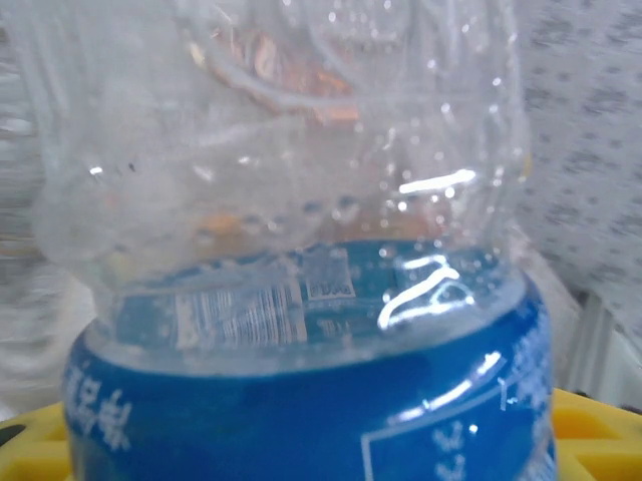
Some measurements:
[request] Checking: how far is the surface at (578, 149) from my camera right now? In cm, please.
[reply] 56.1 cm.
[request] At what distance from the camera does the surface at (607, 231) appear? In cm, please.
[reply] 58.7 cm.
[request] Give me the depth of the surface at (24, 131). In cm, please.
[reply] 26.6 cm.
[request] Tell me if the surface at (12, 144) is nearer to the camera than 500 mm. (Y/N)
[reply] Y.
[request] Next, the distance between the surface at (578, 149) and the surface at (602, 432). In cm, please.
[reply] 61.4 cm.
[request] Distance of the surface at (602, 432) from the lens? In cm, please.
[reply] 6.2 cm.
